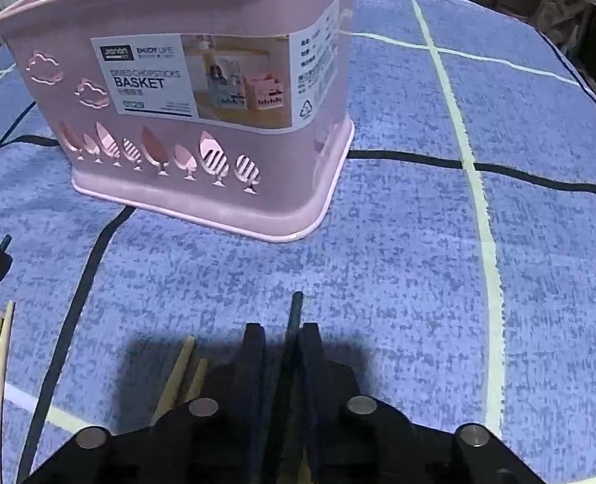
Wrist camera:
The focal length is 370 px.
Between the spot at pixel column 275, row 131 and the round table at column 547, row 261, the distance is 13.2 centimeters.
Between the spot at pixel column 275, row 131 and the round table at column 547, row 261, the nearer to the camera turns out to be the spot at pixel column 275, row 131.
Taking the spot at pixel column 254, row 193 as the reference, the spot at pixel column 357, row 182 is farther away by 2.8 centimeters.
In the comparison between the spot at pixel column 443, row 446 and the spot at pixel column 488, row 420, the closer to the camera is the spot at pixel column 443, row 446.
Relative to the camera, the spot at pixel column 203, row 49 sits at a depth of 9.1 centimeters.
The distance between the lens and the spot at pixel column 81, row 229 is 15.6 centimeters.
